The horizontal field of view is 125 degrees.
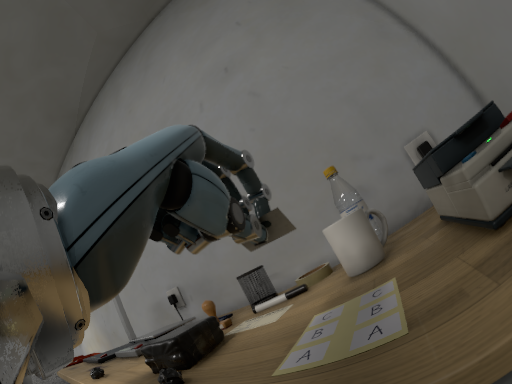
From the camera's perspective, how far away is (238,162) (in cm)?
18.5

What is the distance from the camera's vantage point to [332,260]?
0.592 m

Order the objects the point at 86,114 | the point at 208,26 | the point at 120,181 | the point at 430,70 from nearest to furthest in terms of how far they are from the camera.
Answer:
the point at 120,181, the point at 430,70, the point at 208,26, the point at 86,114

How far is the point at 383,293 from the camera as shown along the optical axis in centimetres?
19.8

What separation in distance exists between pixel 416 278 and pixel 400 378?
136mm

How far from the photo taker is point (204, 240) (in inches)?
6.07

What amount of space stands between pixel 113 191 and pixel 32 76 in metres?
1.879

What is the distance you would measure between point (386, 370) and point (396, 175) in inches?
21.43

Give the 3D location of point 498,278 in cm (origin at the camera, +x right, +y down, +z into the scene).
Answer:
(14.7, 5.2, 8.0)

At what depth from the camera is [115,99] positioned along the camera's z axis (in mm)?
1245

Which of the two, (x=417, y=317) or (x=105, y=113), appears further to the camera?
(x=105, y=113)

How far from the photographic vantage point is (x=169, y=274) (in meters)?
0.884

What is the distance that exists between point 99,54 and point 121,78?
0.279 meters

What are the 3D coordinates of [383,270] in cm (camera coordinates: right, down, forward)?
(17.5, 10.8, 27.8)

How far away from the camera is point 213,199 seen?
116 millimetres

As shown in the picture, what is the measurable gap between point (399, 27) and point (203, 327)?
920 millimetres

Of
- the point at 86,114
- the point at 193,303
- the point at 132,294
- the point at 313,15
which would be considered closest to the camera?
the point at 313,15

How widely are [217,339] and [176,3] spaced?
1.640 m

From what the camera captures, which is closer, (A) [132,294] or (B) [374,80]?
(B) [374,80]

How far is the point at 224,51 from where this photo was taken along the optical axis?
0.825 metres

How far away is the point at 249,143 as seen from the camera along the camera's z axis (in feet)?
2.423

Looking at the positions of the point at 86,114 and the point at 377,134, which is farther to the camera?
the point at 86,114

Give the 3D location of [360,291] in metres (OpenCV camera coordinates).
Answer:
(0.130, 0.124, 0.254)
